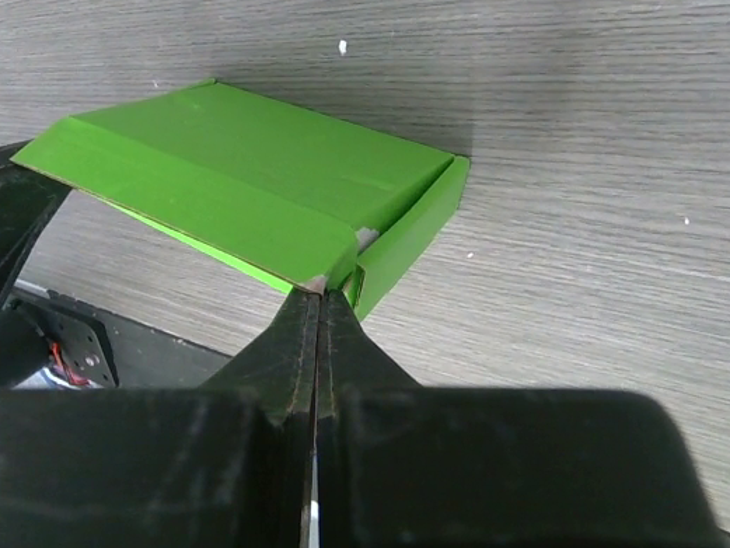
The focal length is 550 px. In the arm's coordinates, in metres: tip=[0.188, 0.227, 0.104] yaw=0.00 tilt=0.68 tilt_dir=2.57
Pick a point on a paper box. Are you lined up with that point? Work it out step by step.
Paper box: pixel (315, 202)
Where the gripper would land, going straight down: (450, 182)
Gap right in the image ~ -0.010 m
Gap up in the image ~ 0.020 m, ignoring height (the point only appears below the landing spot because of the viewpoint)
Image right, in the arm's axes = (cos(yaw), sin(yaw)) = (cos(0.00), sin(0.00)) = (1.000, 0.000)
Image up, in the arm's axes = (-sin(yaw), cos(yaw)) = (0.000, 1.000)
Move = gap right * image right + gap up * image up = -0.010 * (1.000, 0.000) + 0.020 * (0.000, 1.000) = (-0.010, 0.020) m
Goal = tip + move = (0.188, 0.227) + (-0.010, 0.020) = (0.178, 0.247) m
Distance to move = sqrt((-0.010)**2 + 0.020**2) = 0.022 m
Lined up (within 0.02 m)? 0.022 >= 0.02, so no
